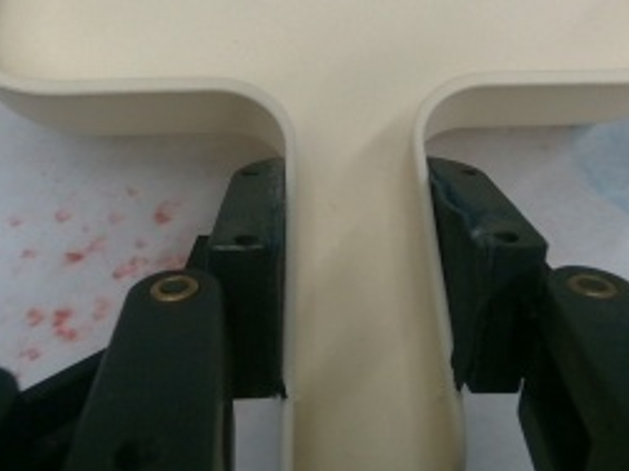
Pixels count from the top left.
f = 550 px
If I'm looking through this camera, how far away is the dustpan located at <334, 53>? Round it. approx. 12cm
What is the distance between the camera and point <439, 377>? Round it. approx. 9cm
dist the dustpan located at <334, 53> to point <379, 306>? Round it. approx. 6cm
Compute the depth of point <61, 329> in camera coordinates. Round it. approx. 14cm
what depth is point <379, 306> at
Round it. approx. 10cm
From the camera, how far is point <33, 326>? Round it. approx. 14cm
